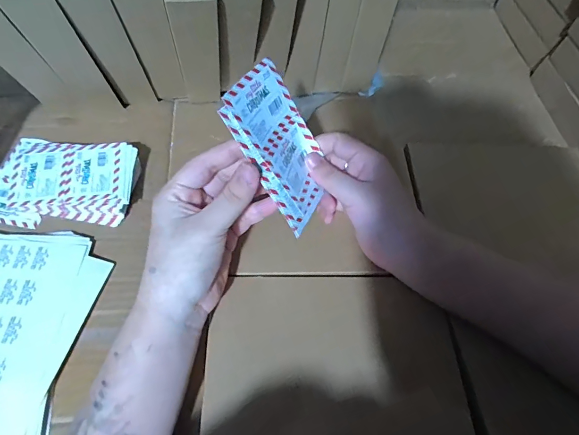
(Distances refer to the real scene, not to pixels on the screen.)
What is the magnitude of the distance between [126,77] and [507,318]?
1.570ft

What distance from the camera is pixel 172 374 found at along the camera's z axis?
260 millimetres

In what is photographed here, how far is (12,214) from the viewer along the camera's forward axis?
1.249 ft

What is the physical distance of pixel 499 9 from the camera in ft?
2.007

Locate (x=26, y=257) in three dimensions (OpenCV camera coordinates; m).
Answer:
(-0.248, 0.038, 0.352)

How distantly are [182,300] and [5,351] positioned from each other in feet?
0.595

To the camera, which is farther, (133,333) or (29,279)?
(29,279)

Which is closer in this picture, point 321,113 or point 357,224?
point 357,224

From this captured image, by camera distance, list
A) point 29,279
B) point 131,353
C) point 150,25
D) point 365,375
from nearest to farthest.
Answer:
point 131,353, point 365,375, point 29,279, point 150,25

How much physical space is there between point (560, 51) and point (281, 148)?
1.463ft

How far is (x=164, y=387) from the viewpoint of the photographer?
25.6cm

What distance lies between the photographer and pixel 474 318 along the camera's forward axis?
1.025 feet

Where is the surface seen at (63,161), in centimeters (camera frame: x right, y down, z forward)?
(-23.7, -5.9, 39.2)

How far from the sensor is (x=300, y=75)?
0.477 meters

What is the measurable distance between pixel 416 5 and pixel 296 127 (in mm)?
463

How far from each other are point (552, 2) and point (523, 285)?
17.63 inches

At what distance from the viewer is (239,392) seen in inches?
11.08

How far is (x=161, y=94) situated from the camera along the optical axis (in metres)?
0.481

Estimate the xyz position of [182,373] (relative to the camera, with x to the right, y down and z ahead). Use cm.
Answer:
(-7.7, 11.1, 26.7)

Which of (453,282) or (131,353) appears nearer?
(131,353)

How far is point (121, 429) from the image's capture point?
0.787 ft

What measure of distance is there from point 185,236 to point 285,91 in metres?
0.142

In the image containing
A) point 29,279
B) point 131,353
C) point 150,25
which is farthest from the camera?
point 150,25
